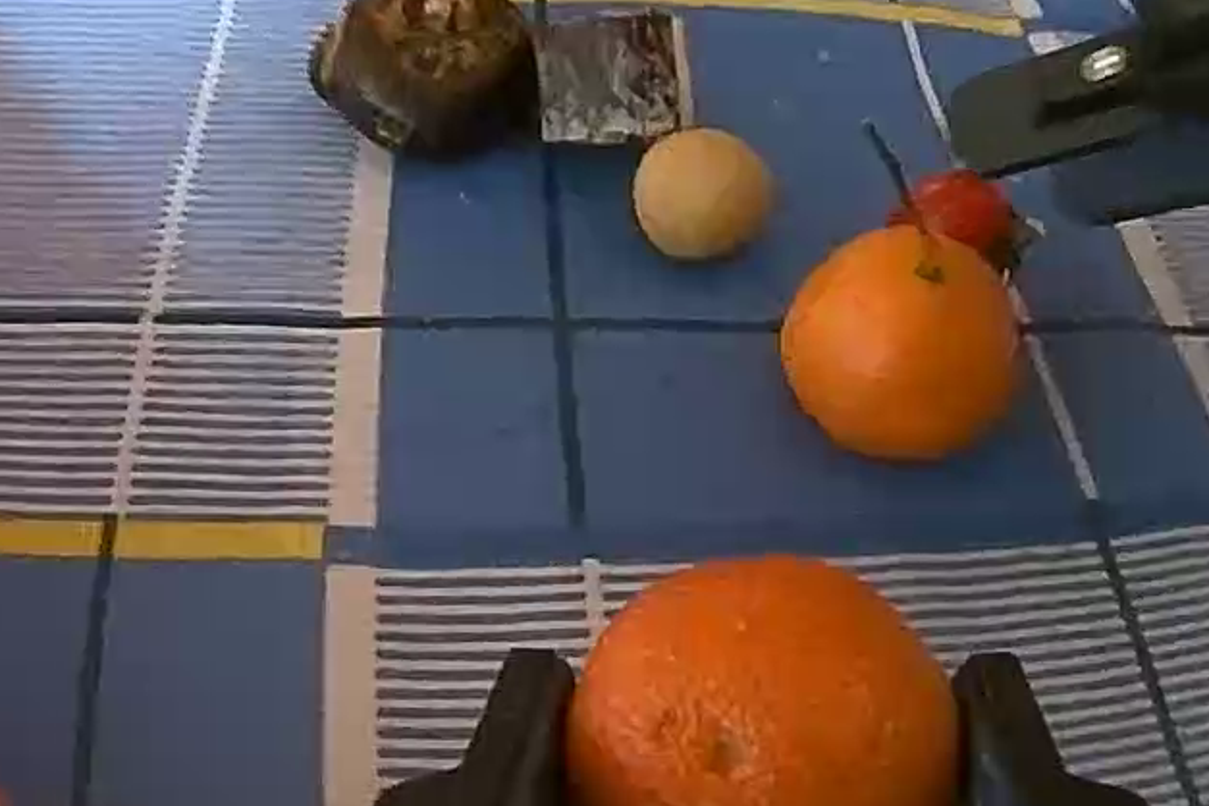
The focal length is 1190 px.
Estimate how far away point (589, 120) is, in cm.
22.9
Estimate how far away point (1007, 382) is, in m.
0.206
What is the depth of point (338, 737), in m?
0.160
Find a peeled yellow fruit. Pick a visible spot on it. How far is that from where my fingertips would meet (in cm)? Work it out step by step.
Where the fingertips would meet: at (754, 681), depth ≈ 13.1 cm
Peeled yellow fruit: at (706, 188), depth ≈ 22.5 cm
Forward = object depth − fingertip depth = 22.5 − 13.1 = 9.4 cm
Right of the fingertips ≈ -0.9 cm
Down from the fingertips ≈ -7.0 cm
Straight-line distance = √(forward² + right² + down²) = √(9.4² + (-0.9)² + (-7.0)²) = 11.8 cm
